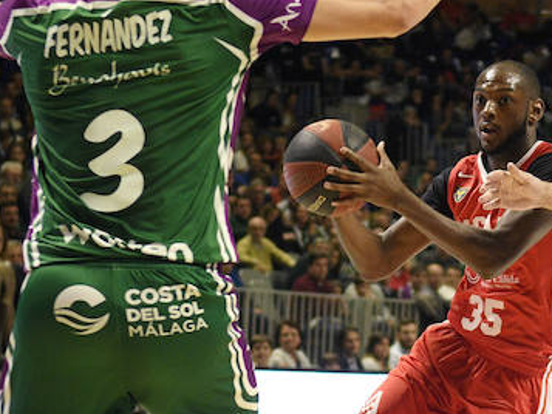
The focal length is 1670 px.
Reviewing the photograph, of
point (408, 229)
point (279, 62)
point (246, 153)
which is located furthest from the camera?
point (279, 62)

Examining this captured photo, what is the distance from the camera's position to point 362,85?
26.6m

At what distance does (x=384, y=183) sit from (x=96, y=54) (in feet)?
3.71

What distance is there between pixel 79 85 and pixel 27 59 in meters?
0.18

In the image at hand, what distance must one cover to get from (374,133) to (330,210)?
2030 cm

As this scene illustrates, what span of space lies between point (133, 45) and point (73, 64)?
0.15m

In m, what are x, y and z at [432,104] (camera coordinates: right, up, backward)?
(2.44, 1.61, -26.05)

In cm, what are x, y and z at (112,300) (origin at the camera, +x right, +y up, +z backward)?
(-35, -20, -359)

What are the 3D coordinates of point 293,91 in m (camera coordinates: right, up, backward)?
(0.26, 1.71, -24.95)

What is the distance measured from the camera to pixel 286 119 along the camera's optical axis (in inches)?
927

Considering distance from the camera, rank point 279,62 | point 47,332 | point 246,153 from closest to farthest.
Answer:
point 47,332 → point 246,153 → point 279,62

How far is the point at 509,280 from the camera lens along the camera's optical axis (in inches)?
222

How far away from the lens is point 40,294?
3637mm

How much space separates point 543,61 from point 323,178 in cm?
2429

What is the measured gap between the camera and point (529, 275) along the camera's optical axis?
5614 mm

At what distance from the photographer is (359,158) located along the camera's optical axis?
4.65m

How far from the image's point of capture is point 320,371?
13.5 meters

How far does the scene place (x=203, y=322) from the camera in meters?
3.63

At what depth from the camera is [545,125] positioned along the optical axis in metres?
25.4

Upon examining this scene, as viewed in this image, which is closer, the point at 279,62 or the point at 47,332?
the point at 47,332

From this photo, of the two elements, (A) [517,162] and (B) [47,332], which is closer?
(B) [47,332]

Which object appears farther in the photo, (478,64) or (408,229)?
(478,64)

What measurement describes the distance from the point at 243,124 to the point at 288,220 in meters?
4.46
